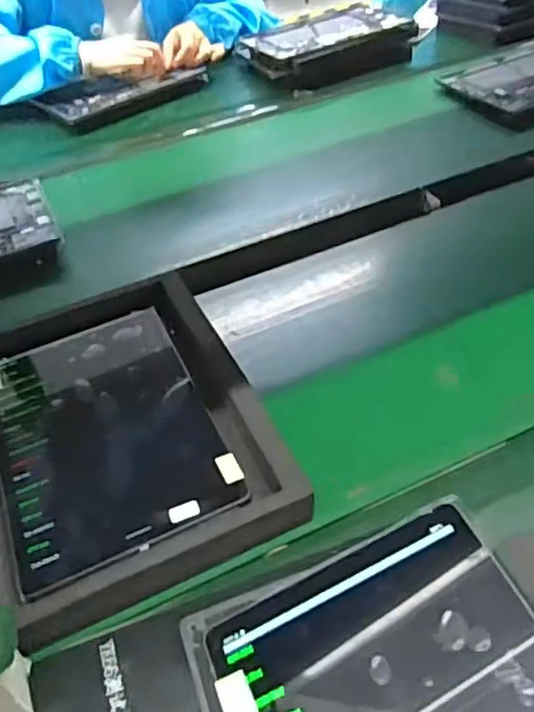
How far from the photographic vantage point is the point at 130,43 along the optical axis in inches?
39.59

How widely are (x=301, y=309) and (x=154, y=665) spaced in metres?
0.359

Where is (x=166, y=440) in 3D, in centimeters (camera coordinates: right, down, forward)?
(-7.9, 6.6, 51.3)

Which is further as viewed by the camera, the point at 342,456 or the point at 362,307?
the point at 362,307

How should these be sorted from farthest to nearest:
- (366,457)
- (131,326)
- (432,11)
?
(432,11) → (131,326) → (366,457)

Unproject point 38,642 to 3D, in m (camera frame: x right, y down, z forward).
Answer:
(-0.140, 0.175, 0.406)

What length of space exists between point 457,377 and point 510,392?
0.044 metres

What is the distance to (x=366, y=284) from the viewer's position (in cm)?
65.7

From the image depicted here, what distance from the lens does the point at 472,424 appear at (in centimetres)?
50.4

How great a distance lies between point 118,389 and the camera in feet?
1.837

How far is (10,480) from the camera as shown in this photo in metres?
0.498

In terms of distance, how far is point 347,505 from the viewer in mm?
471

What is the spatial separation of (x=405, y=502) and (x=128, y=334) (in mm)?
292

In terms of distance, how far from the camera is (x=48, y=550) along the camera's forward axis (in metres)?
0.454

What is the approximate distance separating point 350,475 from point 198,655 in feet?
0.563

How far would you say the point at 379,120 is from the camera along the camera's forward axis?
36.24 inches

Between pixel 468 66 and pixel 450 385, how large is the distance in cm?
67.3

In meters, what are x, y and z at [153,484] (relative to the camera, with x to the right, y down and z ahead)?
(-0.084, 0.095, 0.488)

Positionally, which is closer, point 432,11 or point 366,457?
point 366,457

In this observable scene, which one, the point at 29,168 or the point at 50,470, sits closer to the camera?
the point at 50,470

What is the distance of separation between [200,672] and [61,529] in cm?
15.6

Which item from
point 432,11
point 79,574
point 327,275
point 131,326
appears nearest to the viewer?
point 79,574

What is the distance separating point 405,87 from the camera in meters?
0.966
